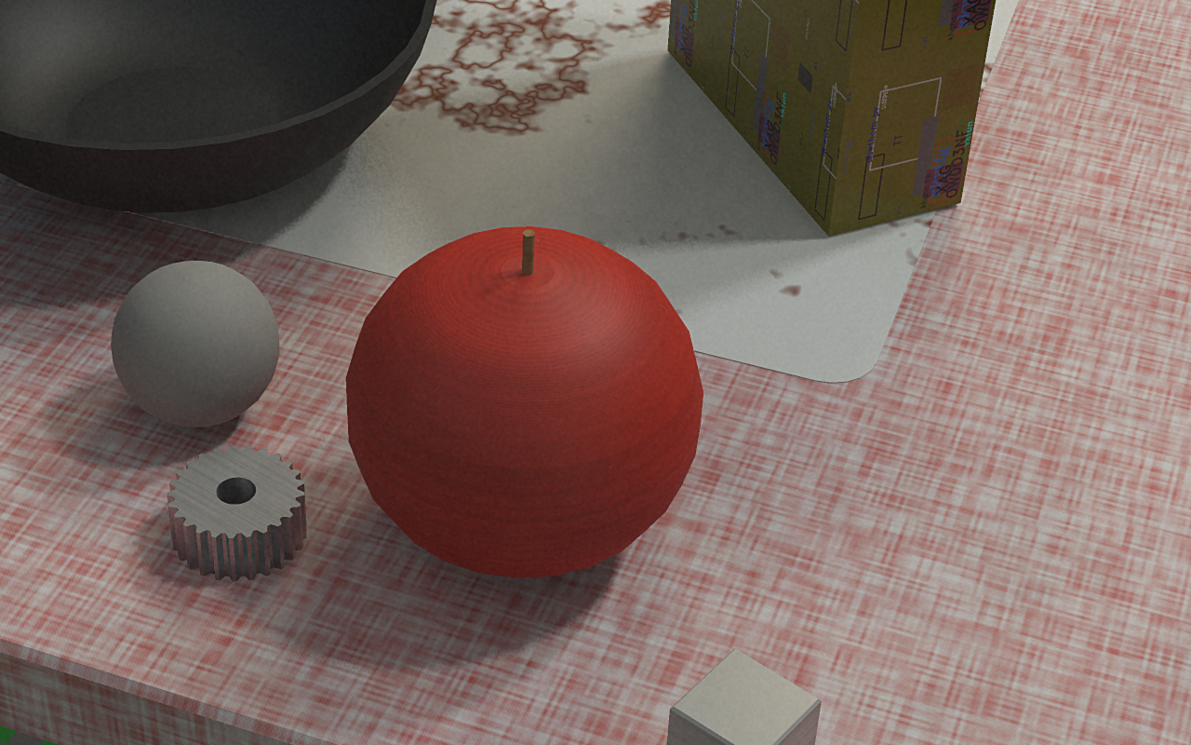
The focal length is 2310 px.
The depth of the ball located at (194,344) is 21in.
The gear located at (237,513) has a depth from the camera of 20in.
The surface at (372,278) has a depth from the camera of 24in.
